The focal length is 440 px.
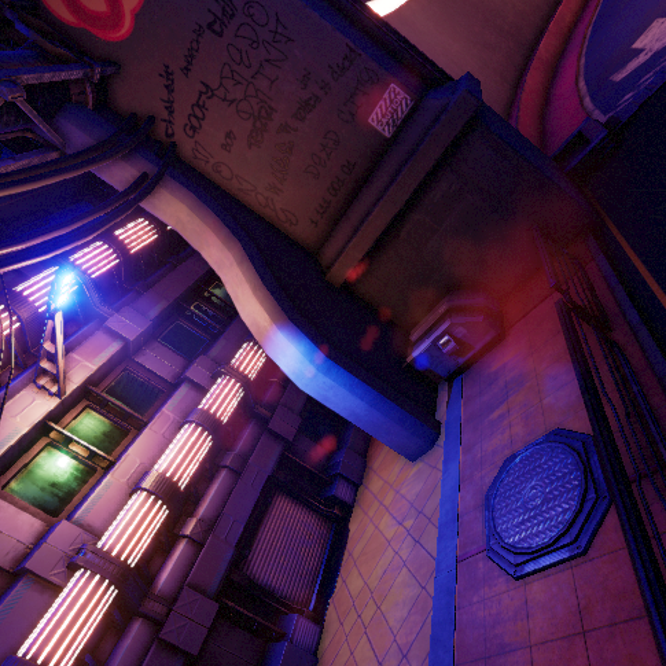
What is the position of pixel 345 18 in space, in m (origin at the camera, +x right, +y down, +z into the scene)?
(0.31, -7.48, 10.74)

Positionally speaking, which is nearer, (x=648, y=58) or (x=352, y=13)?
(x=352, y=13)

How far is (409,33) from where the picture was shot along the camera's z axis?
17844 millimetres

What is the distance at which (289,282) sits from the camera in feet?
35.0

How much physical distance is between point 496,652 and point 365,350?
652cm

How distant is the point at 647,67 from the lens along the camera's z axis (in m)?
12.6

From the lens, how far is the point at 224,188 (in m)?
11.8

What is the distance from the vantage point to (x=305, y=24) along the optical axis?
9.33 m

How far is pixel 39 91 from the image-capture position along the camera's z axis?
30.7 feet

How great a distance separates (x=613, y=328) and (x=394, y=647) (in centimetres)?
605

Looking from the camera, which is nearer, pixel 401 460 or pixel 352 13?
pixel 401 460

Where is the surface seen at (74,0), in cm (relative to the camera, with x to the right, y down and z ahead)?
(-579, -744, 1025)

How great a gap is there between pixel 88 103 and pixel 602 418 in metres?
12.0

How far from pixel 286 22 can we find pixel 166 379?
28.0ft

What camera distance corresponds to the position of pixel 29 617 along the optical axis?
266 inches

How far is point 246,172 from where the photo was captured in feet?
37.3

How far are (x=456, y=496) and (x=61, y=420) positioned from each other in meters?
8.22

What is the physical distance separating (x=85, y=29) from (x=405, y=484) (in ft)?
41.7

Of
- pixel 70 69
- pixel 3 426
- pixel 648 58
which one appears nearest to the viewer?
pixel 3 426

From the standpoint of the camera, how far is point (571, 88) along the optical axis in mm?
17680

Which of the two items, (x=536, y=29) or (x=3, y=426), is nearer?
(x=3, y=426)

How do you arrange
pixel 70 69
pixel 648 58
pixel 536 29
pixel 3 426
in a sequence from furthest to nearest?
pixel 536 29 > pixel 648 58 > pixel 70 69 > pixel 3 426

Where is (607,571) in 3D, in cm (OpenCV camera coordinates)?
(294, 256, 455)
